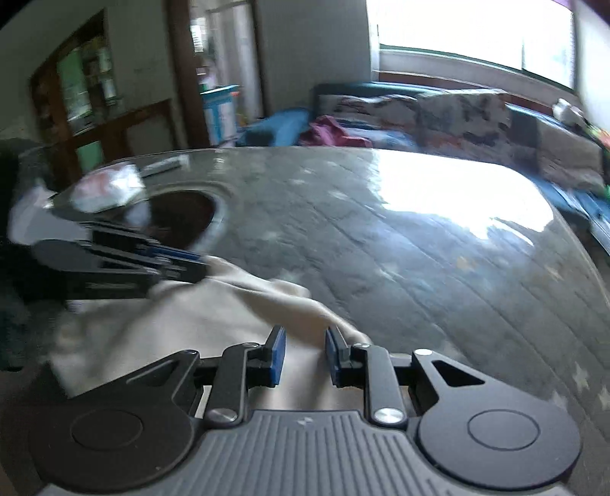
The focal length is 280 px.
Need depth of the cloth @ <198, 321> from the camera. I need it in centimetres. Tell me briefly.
The camera depth at the cloth @ <198, 321> is 17.6 cm.

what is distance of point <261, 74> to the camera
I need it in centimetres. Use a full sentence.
The estimated depth of point <261, 74> from the camera is 172.2 cm.

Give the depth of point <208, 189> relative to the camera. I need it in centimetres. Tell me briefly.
The depth of point <208, 189> is 42.4 cm.

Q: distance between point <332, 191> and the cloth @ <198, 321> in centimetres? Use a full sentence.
The real-world distance between point <332, 191> and the cloth @ <198, 321> is approximately 26.5 cm.

